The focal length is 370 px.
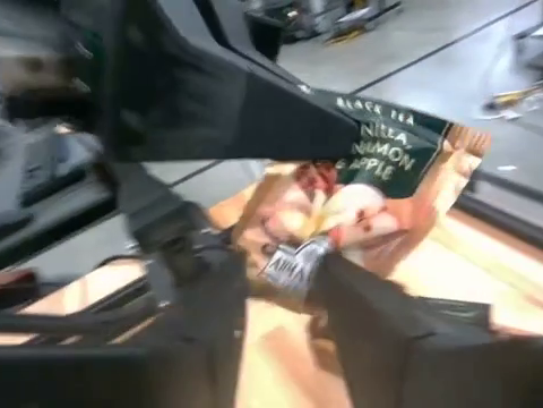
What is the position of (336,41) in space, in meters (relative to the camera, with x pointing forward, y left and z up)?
(4.416, -0.771, 1.935)

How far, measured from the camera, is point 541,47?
2.629m

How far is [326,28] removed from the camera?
15.455 ft

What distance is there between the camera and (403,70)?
318.2cm

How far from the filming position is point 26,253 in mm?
707

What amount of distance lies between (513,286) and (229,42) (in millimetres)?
424

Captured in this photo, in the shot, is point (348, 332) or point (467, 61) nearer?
point (348, 332)

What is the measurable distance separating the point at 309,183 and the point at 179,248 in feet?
1.334

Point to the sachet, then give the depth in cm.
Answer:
(369, 170), 11.7 cm

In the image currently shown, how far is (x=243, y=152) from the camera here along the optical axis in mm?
121

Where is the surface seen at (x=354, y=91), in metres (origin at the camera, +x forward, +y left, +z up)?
(3.115, -0.693, 0.943)

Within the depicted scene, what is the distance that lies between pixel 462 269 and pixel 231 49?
0.419 metres

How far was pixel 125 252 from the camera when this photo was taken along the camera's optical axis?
651 millimetres

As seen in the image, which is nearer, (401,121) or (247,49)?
(401,121)

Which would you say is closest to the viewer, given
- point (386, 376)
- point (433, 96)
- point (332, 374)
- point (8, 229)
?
point (386, 376)

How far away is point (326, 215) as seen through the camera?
11.6 centimetres

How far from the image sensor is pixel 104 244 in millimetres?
691

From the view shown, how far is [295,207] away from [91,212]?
0.721 meters
